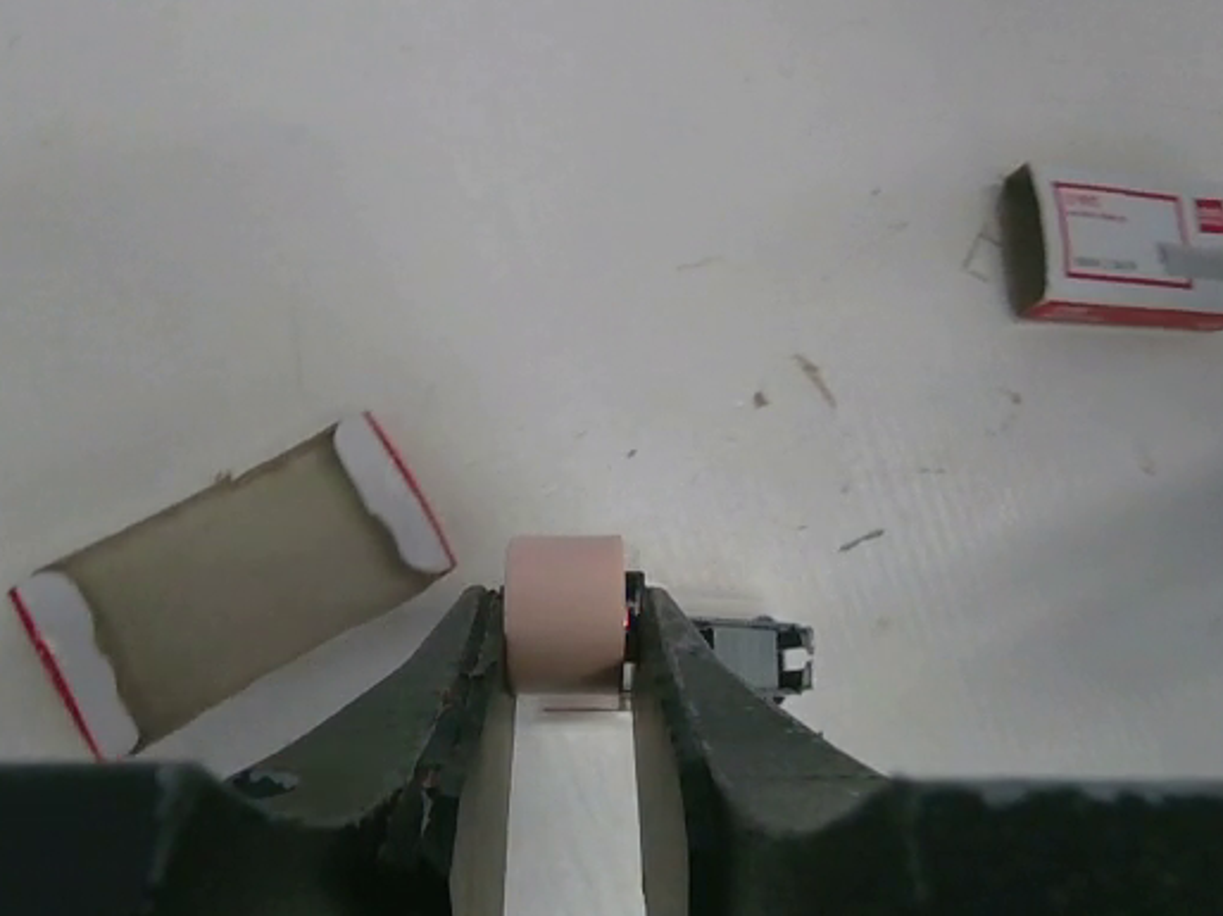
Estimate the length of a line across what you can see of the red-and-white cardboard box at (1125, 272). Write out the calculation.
Real size ≈ 4.0 cm
Endpoints: (1122, 325), (1132, 177)
Size in the image = √((1132 − 1122)² + (325 − 177)²) = 148 px
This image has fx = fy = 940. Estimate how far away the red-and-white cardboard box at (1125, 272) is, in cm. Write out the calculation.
Depth = focal length × real size ÷ size in the image = 940 × 4.0 ÷ 148 = 25.4 cm
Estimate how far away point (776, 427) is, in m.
0.223
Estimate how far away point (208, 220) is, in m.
0.200
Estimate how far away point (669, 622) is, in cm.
12.6
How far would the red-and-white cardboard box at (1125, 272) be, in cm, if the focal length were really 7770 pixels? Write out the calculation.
Depth = focal length × real size ÷ size in the image = 7770 × 4.0 ÷ 148 = 210.0 cm
